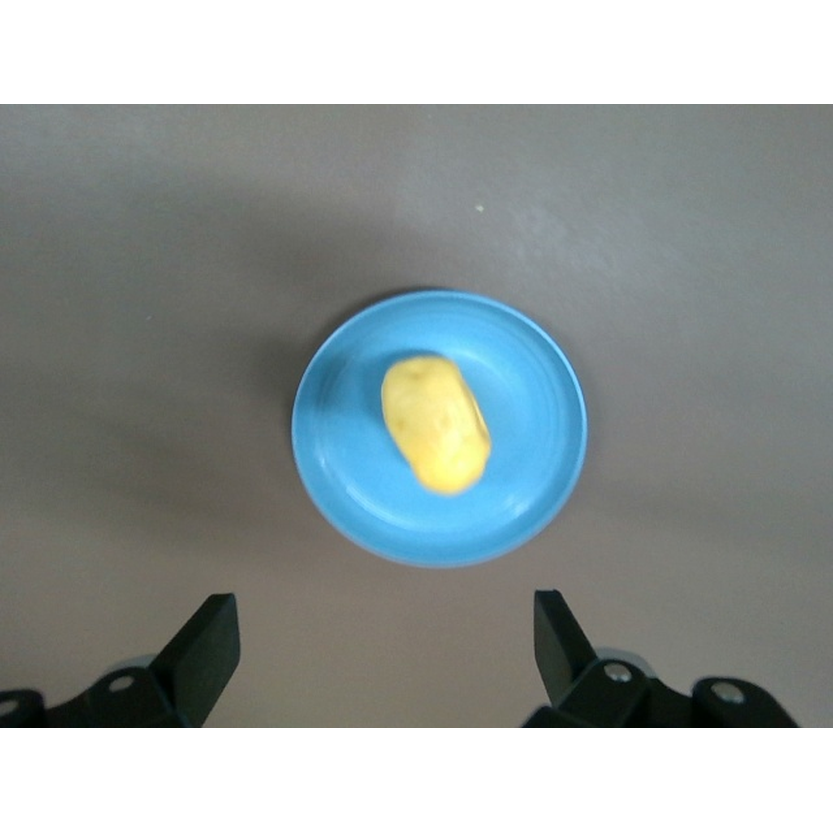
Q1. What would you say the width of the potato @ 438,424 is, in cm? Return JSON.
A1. {"answer_cm": 5.6}

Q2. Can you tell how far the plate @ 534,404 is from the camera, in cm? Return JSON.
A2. {"answer_cm": 34.0}

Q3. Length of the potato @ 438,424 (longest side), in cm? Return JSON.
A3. {"answer_cm": 8.9}

